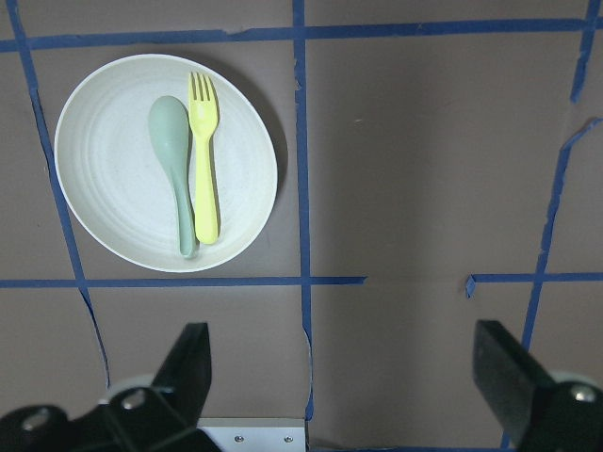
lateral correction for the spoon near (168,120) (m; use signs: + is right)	-0.140
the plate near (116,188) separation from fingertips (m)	0.331
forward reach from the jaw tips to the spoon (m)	0.244
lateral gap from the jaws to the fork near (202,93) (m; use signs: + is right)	-0.108
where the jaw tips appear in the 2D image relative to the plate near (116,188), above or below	below
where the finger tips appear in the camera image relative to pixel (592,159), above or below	below
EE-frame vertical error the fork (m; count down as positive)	-0.103
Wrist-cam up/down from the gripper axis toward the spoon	up
